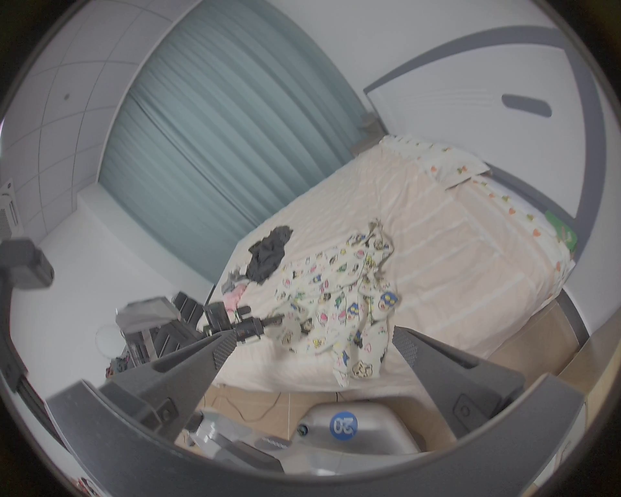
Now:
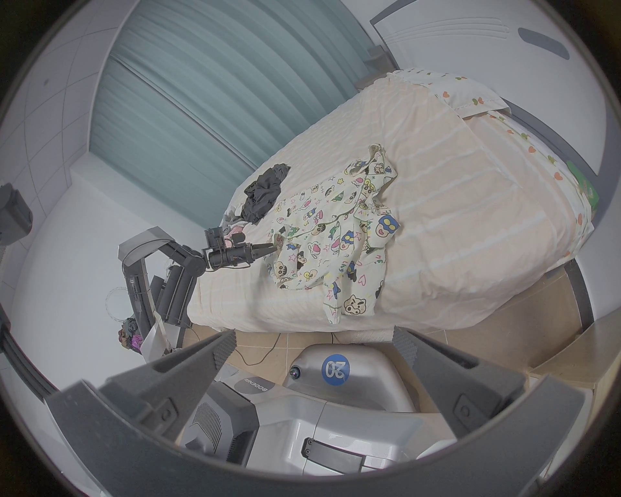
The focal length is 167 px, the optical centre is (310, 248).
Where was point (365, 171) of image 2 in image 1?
[365, 244]
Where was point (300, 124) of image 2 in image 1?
[298, 184]
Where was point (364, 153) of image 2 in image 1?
[364, 225]
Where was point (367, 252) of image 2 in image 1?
[371, 324]
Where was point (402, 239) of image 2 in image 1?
[401, 310]
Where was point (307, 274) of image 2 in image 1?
[316, 341]
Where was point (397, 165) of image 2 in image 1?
[393, 239]
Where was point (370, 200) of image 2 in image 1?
[372, 275]
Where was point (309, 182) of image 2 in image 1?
[313, 248]
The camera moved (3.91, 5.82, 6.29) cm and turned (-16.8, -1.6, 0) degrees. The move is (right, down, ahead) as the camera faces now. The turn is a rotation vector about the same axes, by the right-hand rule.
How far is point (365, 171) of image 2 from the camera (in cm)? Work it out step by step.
In image 1: (365, 244)
Lens distortion: too large to triangulate
Depth ≈ 48.7 cm
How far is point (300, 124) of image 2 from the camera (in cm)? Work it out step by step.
In image 1: (298, 184)
Lens distortion: too large to triangulate
Depth ≈ 143.8 cm
